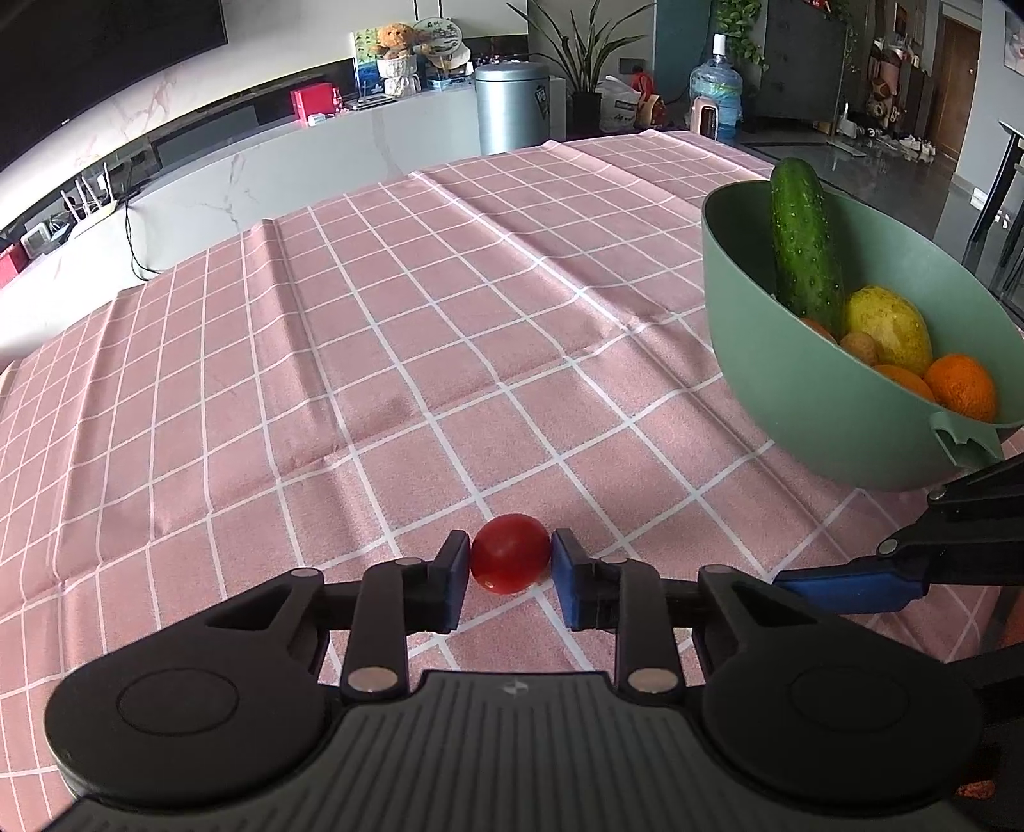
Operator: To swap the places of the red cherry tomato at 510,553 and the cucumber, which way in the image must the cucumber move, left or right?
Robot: Left.
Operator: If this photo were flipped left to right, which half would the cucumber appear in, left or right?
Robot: Left.
